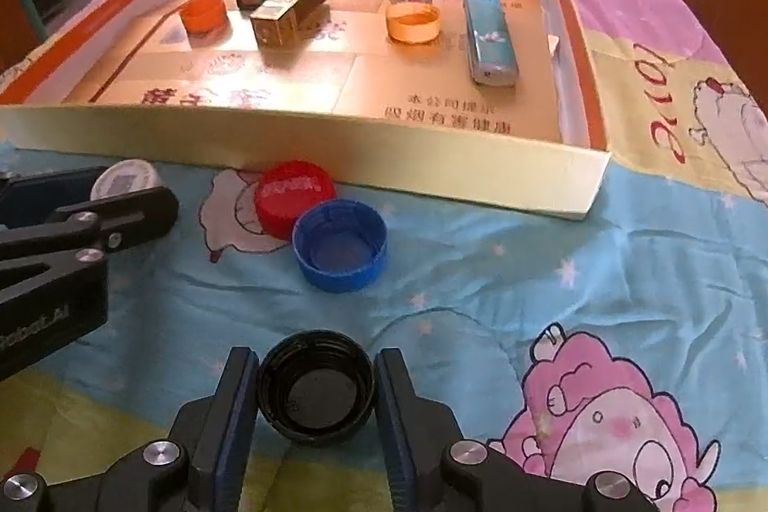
Input: To pick up the red cap located at (x=291, y=188), how wide is it across in mm? Tell me briefly.
Output: Roughly 30 mm.
Input: To pick up the blue cap located at (x=338, y=237), how wide is it across in mm? Tell me briefly.
Output: Roughly 30 mm.
Input: distance the blue cap located at (x=338, y=237) and the red cap located at (x=291, y=188)
In mm, please. Tell me briefly.
Output: About 25 mm, straight-line.
Input: What's nearer the camera in this picture, the blue cap located at (x=338, y=237) or the black cap located at (x=317, y=380)? Tell me briefly.
Output: I'd say the black cap.
